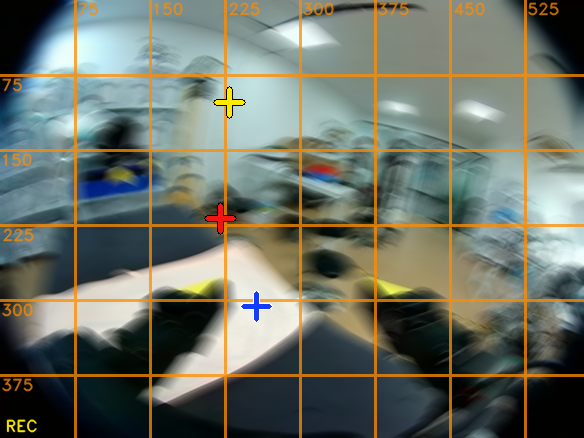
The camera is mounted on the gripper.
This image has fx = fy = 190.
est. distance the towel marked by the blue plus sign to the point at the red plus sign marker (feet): 7
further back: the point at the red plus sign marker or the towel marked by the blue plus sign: point at the red plus sign marker
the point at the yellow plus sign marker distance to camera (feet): 7
